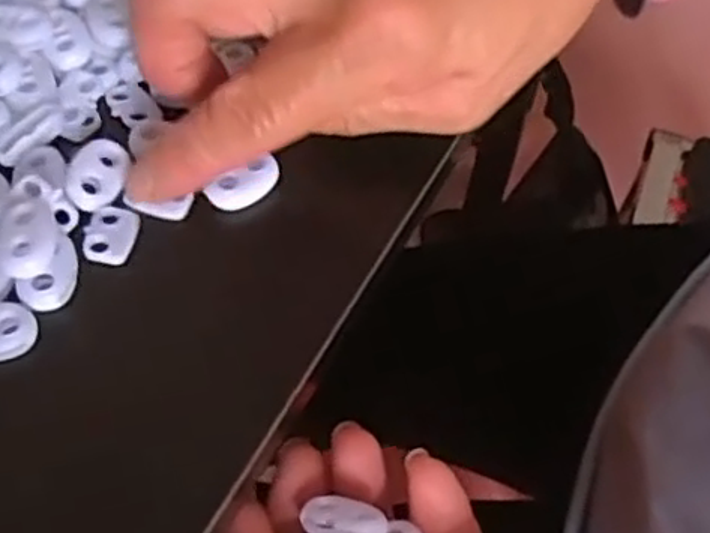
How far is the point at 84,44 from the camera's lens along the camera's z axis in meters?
0.279

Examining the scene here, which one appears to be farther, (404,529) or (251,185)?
(251,185)

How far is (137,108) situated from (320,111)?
2.81 inches

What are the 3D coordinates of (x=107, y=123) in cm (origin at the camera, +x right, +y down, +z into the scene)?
(-7.5, -4.3, 27.7)

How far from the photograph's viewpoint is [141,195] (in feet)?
0.842

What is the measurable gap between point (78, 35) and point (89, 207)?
61 mm

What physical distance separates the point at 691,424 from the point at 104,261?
190mm

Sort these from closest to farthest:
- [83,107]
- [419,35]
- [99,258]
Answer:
[419,35] → [99,258] → [83,107]

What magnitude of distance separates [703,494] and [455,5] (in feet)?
0.548

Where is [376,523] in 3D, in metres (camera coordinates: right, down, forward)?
(0.005, 0.063, 0.230)

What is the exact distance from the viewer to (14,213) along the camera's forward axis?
0.242 meters

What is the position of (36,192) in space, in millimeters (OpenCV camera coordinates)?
(-86, -20, 249)

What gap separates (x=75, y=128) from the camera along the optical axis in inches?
10.71

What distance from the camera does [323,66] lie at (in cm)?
22.3

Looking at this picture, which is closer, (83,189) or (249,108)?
(249,108)

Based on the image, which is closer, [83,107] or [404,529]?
[404,529]

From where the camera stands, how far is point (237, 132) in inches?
9.28

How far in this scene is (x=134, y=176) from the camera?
25.8 centimetres

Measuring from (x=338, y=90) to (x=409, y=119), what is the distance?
0.031 m

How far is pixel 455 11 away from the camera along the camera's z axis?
0.227 m

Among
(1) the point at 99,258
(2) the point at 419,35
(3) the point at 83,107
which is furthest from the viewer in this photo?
(3) the point at 83,107

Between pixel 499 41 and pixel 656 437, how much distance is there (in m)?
0.150

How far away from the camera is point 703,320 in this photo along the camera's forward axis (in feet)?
1.048
